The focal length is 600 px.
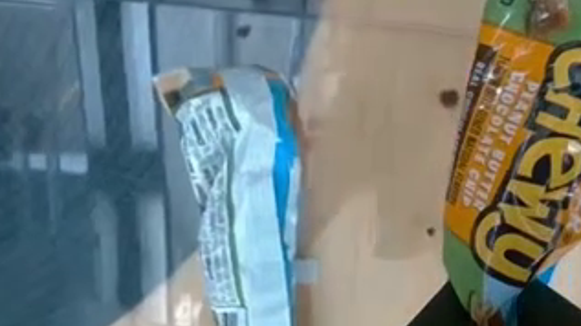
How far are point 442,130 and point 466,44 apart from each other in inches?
1.18

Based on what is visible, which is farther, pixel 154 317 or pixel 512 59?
pixel 154 317

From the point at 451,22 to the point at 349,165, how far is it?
5.9cm

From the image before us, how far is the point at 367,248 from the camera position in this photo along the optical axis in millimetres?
208

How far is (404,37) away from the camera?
19.6 centimetres

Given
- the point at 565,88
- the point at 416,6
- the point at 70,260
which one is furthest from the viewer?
the point at 70,260

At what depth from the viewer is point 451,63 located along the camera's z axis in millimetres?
195

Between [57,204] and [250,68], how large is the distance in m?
0.08

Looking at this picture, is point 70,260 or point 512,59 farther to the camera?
point 70,260

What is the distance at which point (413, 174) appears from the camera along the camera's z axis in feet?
0.66

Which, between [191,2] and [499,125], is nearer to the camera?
[499,125]

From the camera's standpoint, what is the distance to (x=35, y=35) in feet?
0.68

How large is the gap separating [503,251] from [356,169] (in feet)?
0.41

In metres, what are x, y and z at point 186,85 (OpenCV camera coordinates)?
(-0.029, -0.022, 0.184)

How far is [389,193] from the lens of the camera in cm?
20.4

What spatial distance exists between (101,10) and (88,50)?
1.3 centimetres

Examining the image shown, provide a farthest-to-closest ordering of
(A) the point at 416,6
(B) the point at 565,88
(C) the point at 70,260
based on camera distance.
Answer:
1. (C) the point at 70,260
2. (A) the point at 416,6
3. (B) the point at 565,88

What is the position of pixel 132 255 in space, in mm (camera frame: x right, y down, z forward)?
(-53, 32, 217)

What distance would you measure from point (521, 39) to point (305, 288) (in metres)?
0.15

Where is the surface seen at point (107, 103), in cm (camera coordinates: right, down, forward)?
(-5.7, -1.9, 20.9)

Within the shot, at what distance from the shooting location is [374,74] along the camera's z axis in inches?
7.83

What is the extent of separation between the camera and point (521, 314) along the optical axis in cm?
8.1

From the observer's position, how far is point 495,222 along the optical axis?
8.1 centimetres
